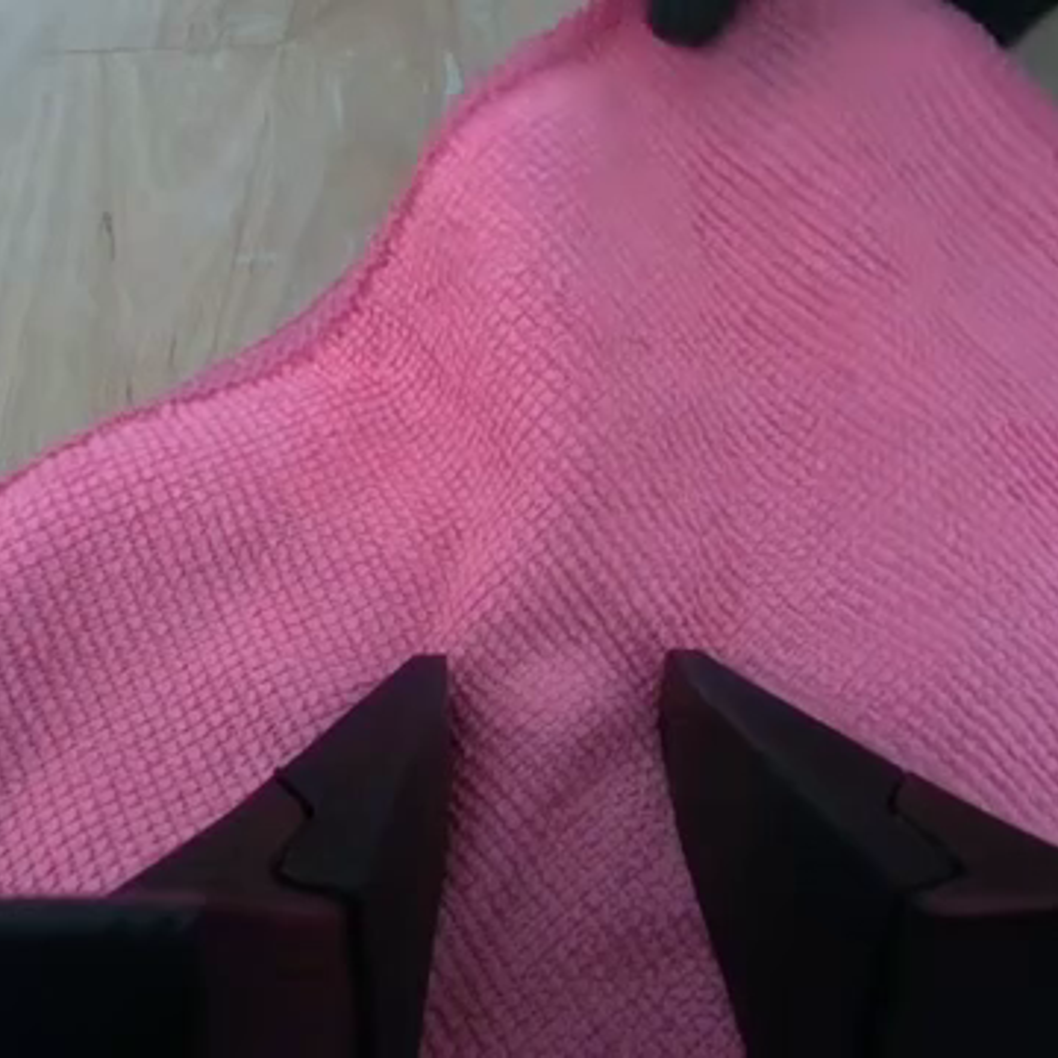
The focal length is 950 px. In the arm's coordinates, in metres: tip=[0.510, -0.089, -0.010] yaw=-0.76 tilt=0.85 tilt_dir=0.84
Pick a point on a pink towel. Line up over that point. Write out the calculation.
Pink towel: at (551, 794)
Where the gripper would land: (559, 702)
Gap right in the picture ~ -0.002 m
Gap up in the picture ~ -0.011 m
Picture right, in the arm's axes = (cos(yaw), sin(yaw)) = (cos(-0.76), sin(-0.76)) = (0.725, -0.689)
Picture up, in the arm's axes = (-sin(yaw), cos(yaw)) = (0.689, 0.725)
Move = gap right * picture right + gap up * picture up = -0.002 * (0.725, -0.689) + (-0.011) * (0.689, 0.725) = (-0.009, -0.007) m
New position = tip + move = (0.510, -0.089) + (-0.009, -0.007) = (0.501, -0.096) m
Distance to move = sqrt((-0.009)**2 + (-0.007)**2) = 0.011 m
Lined up before moving (within 0.02 m)? 0.011 < 0.02, so yes
